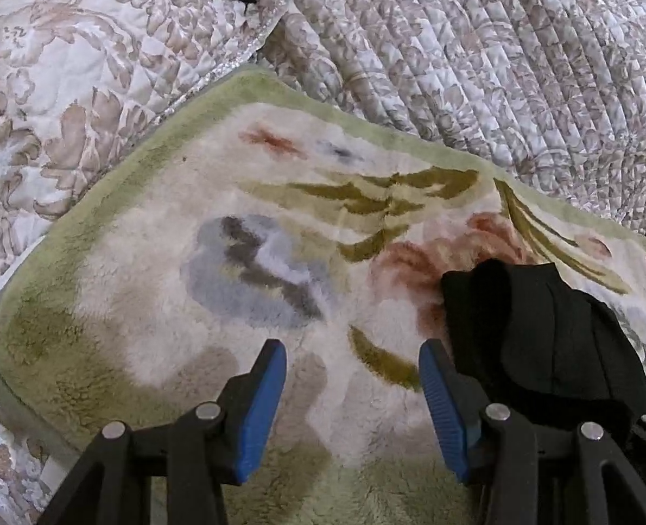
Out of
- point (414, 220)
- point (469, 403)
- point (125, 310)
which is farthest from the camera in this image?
point (414, 220)

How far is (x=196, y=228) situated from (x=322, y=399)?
0.432 ft

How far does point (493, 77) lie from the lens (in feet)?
1.36

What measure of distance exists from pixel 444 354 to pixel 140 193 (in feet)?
0.70

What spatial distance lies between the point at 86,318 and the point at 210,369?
75mm

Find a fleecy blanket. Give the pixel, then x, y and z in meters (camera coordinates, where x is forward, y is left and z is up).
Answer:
[191, 277], at (0.180, 0.075, -0.009)

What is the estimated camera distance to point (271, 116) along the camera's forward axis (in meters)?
0.35

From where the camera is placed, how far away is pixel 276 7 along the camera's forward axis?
364 mm

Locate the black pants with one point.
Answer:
[534, 336]

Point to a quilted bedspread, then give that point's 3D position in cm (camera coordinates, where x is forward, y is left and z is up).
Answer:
(491, 48), at (39.1, -25.5, 33.5)

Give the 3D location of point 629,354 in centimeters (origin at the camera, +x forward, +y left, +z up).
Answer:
(17.7, -24.7, -7.8)

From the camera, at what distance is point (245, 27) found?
381 millimetres

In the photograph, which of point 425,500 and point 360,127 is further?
point 360,127

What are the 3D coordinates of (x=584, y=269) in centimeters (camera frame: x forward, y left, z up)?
(33.3, -33.5, -1.0)

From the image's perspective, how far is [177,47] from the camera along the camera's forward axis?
0.841 feet

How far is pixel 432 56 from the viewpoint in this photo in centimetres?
40.7

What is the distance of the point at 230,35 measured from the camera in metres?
0.36

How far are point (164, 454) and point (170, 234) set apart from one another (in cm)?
15.6

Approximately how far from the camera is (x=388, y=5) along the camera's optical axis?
1.216 feet
